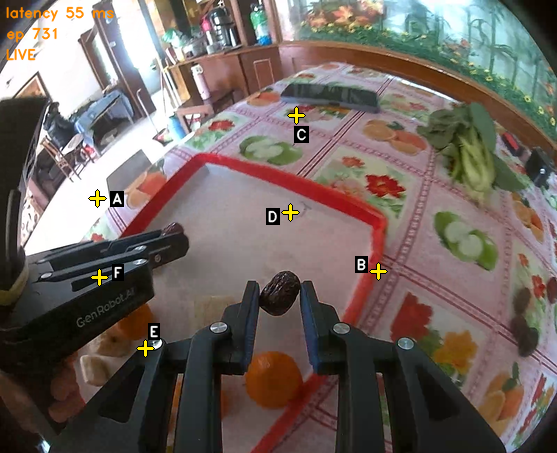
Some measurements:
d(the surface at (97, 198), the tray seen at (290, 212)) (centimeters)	235.8
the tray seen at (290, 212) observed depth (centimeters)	18.5
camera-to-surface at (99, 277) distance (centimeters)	7.0
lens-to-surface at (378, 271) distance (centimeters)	14.7
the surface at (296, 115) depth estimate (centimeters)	28.1
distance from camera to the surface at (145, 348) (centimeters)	6.0
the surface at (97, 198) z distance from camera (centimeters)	160.8
